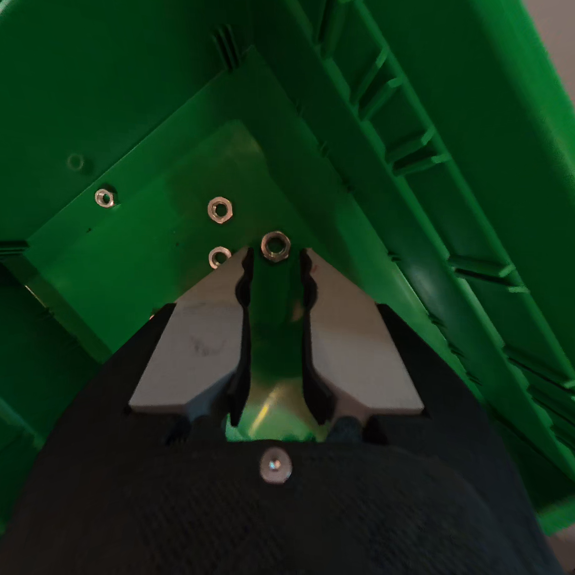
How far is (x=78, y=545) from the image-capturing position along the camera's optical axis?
0.042 metres

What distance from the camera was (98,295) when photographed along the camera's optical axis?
15.9cm

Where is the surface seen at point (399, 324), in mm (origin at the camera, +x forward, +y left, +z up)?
(88, -35, -11)

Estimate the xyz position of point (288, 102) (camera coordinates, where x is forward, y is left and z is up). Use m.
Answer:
(0.137, 0.000, 0.096)

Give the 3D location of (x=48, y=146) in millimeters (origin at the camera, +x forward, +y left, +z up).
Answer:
(106, 98, 58)

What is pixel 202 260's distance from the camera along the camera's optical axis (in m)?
0.156

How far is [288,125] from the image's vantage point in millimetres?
139

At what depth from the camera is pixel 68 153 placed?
0.115 meters

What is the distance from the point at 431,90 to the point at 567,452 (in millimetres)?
166

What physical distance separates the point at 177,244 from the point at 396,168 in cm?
11.8

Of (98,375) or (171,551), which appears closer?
(171,551)

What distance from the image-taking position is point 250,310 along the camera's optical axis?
0.541 feet

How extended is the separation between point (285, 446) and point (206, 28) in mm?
148

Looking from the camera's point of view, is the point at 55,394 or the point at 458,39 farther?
the point at 55,394

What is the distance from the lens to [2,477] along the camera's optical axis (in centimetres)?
11.0

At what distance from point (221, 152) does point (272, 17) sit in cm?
6.0

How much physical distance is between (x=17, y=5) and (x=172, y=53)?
5.1 centimetres

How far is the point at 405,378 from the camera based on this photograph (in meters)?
0.072

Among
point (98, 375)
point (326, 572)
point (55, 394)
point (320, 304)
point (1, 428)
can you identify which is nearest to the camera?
point (326, 572)

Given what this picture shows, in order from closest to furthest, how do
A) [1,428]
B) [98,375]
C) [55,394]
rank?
[98,375], [1,428], [55,394]

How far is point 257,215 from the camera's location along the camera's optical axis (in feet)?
0.494

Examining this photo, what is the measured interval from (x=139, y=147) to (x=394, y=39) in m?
0.130

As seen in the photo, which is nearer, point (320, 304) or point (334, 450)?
point (334, 450)
